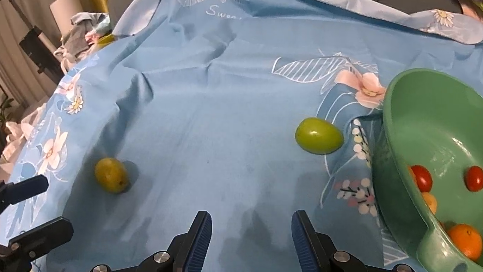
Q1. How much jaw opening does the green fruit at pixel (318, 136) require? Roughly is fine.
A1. ~0.04 metres

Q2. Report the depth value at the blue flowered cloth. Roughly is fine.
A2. ~0.26 metres

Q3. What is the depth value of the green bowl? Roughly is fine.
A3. ~0.19 metres

